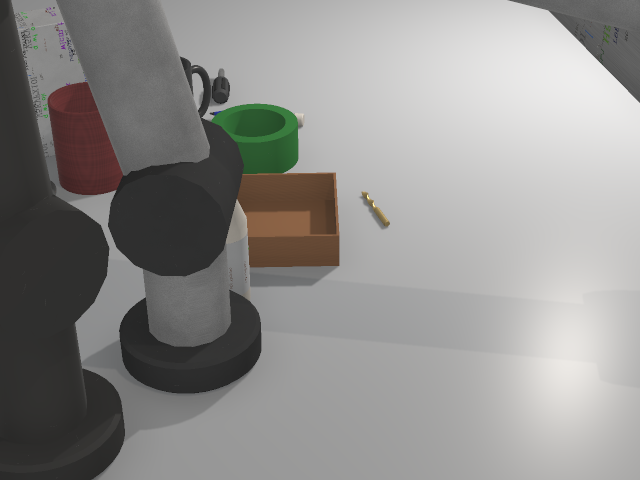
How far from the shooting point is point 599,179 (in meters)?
1.369

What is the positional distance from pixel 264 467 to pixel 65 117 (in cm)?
52.7

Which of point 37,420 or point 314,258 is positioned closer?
point 37,420

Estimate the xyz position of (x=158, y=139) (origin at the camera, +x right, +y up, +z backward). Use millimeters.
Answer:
(-131, 81, -937)

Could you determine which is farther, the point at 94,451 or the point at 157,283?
the point at 157,283

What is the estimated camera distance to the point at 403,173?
4.548ft

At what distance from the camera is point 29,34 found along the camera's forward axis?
134.5 cm

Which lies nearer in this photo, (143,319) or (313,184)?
(143,319)

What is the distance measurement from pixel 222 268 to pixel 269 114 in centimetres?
44.0

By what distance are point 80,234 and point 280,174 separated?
47.8 centimetres

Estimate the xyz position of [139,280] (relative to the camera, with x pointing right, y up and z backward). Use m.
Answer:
(-0.187, -0.042, -1.199)

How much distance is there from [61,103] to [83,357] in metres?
0.389

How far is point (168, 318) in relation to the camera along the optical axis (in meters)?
1.032

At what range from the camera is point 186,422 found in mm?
1012

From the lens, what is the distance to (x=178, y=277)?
1.006 m

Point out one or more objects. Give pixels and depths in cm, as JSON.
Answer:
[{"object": "mug", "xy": [82, 142], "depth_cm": 131.3}]

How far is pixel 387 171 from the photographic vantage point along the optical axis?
1.391 metres

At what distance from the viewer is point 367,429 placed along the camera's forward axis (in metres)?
1.002
